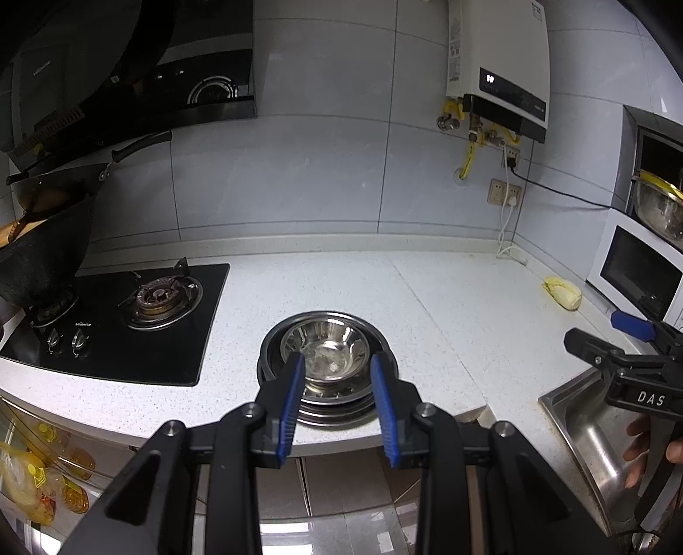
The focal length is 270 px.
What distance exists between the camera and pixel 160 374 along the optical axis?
0.329 metres

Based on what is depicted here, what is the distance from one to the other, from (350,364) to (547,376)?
38.4cm

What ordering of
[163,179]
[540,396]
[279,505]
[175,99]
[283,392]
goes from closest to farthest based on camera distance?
[283,392] < [540,396] < [175,99] < [163,179] < [279,505]

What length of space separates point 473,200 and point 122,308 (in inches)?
40.47

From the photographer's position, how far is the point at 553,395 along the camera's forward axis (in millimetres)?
326

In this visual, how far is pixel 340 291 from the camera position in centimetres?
58.2

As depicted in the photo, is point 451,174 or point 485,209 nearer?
point 451,174

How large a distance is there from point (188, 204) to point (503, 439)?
2.528 feet

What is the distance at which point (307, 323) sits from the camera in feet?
1.313

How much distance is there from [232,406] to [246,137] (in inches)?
23.36

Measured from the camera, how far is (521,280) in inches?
28.02

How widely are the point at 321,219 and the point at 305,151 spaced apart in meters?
0.194

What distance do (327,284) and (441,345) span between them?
28.4cm

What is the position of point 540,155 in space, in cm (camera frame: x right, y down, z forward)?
(70.6, -44.2, 68.5)

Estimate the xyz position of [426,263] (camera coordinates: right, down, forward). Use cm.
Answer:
(24.3, -4.2, 74.2)

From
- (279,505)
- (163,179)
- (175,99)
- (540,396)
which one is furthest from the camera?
(279,505)

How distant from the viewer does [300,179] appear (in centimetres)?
65.9

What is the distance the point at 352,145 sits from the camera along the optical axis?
63.9 centimetres

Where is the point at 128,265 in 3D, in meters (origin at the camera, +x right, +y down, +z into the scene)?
(-0.639, -0.043, 0.620)

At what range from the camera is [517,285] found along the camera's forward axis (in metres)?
0.686

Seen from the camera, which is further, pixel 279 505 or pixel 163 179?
pixel 279 505

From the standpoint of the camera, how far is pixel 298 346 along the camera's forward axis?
0.384 metres

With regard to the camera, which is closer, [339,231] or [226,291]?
[226,291]
